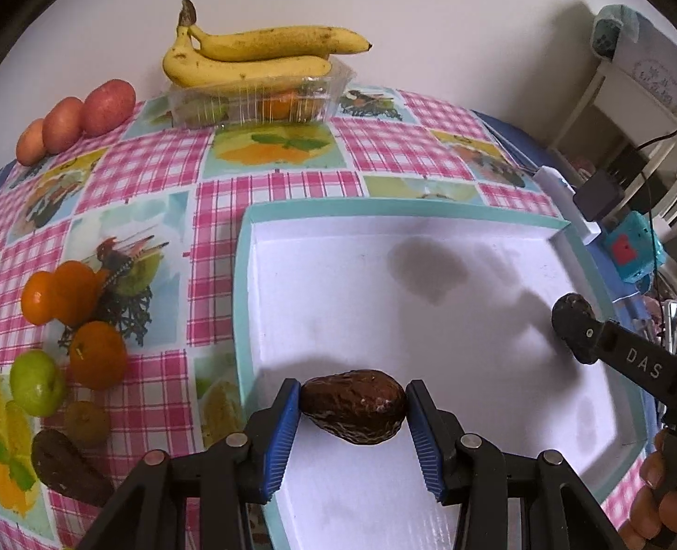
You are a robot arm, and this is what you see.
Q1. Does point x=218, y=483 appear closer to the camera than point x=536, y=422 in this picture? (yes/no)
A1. Yes

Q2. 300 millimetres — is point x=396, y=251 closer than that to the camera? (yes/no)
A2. Yes

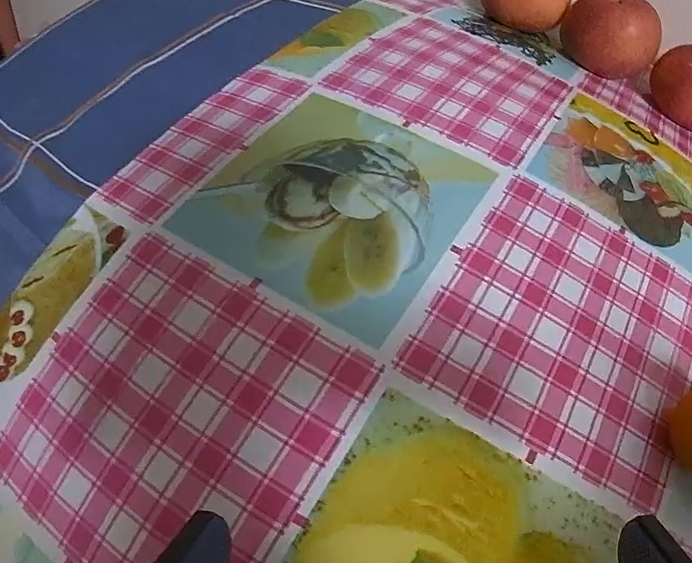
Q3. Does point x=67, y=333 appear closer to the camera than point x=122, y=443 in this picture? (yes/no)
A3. No

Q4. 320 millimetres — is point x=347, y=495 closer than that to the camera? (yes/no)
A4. Yes

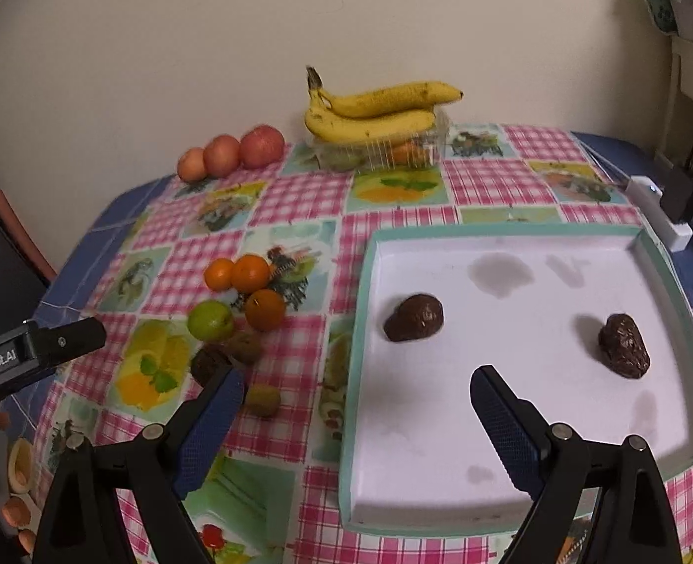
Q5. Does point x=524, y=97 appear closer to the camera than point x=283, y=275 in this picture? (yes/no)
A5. No

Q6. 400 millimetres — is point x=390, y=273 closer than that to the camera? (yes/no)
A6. Yes

